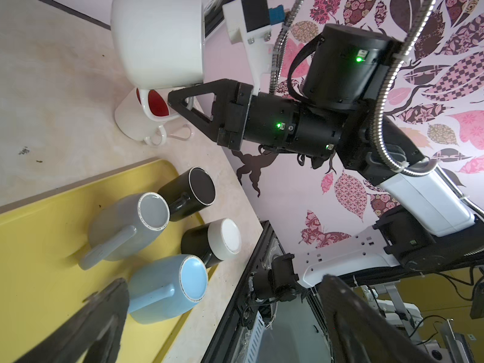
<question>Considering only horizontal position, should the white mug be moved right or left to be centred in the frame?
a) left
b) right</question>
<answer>b</answer>
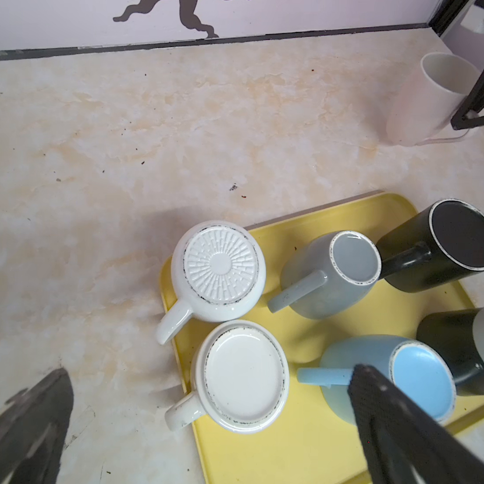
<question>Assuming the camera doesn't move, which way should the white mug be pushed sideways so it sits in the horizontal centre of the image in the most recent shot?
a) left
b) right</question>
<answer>a</answer>
